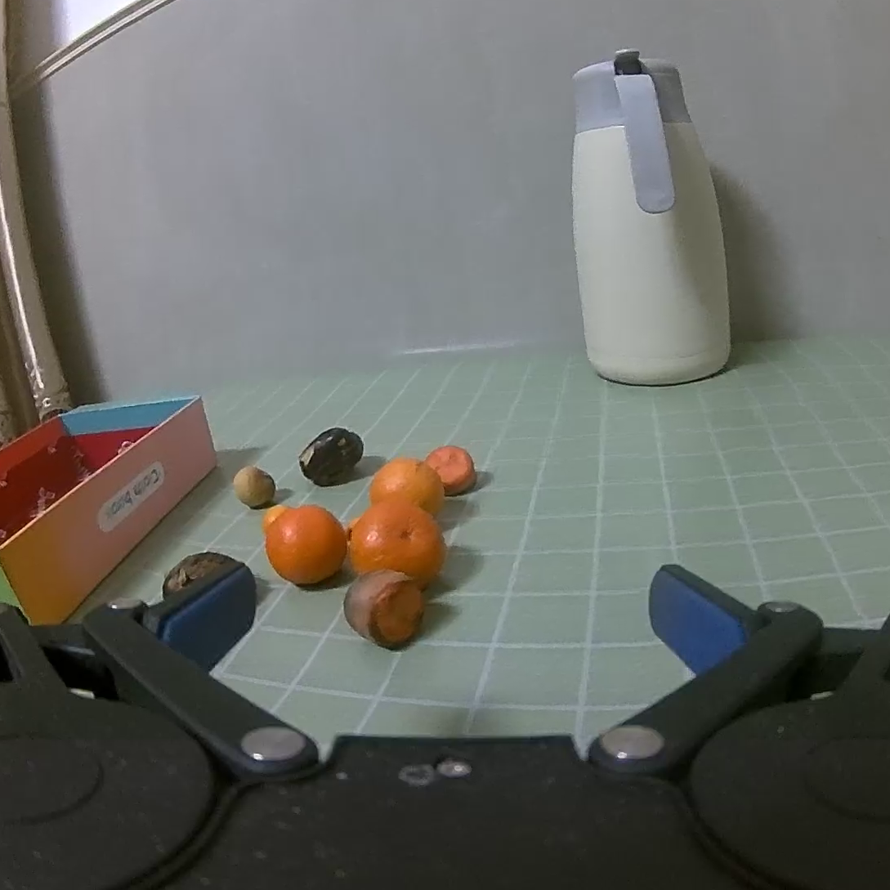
**Question:** In screen terms, is the grey lid up or down from the small tan round fruit at (381, 606)? Format: JSON
**Answer:** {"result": "up"}

**Question:** If the small tan round fruit at (381, 606) were picked up and set down at the grey lid, which way would it have moved across the image: left or right? Format: JSON
**Answer:** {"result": "right"}

**Question:** To bring the dark fruit at (331, 458) to the grey lid, should the robot move it toward the left or the right side of the image? Format: JSON
**Answer:** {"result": "right"}

**Question:** Is the small tan round fruit at (381, 606) under 1.9 cm across? Format: JSON
**Answer:** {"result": false}

**Question:** Is the dark fruit at (331, 458) narrow enough to be grasped by fingers that can open only to 2 cm? Format: JSON
**Answer:** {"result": false}

**Question:** Looking at the frame, which way is the small tan round fruit at (381, 606) from the dark fruit at (331, 458), up or down? Format: JSON
**Answer:** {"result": "down"}

**Question:** The small tan round fruit at (381, 606) is staying where it is; to get the dark fruit at (331, 458) there, must it go farther from the camera or closer to it? Format: JSON
**Answer:** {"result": "closer"}

**Question:** If a person carried the grey lid to the small tan round fruit at (381, 606), would they be moving it farther from the camera or closer to the camera? Format: JSON
**Answer:** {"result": "closer"}

